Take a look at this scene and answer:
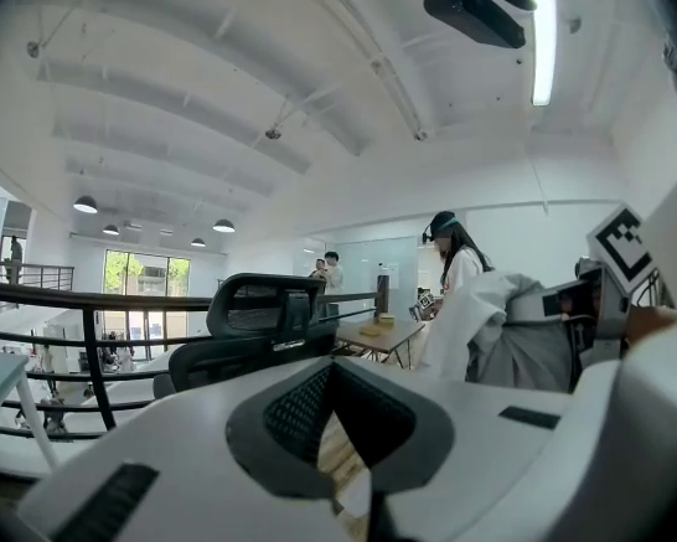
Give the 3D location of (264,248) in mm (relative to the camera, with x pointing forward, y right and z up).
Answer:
(5093, -2109, 630)

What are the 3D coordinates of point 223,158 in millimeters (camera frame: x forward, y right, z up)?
(3255, -2482, 2438)

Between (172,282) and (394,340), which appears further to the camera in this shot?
(172,282)

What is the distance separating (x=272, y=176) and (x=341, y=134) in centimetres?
217.6

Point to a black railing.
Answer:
(84, 304)

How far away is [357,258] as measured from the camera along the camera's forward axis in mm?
4990

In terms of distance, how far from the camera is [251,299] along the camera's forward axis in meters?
0.434

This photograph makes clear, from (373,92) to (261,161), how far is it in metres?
2.724

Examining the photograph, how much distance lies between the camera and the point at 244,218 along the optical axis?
5.808 metres

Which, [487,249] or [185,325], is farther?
[185,325]

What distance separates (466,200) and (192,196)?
20.227 ft

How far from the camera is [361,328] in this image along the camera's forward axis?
1.739 m

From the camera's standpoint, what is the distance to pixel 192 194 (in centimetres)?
409.6

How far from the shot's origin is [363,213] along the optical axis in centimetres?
313.4

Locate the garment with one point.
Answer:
[494, 326]

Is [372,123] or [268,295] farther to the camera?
[372,123]

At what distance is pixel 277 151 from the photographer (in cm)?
323.9

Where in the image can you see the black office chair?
(262, 316)

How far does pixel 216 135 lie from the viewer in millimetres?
2618

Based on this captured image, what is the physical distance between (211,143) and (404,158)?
366.2 centimetres
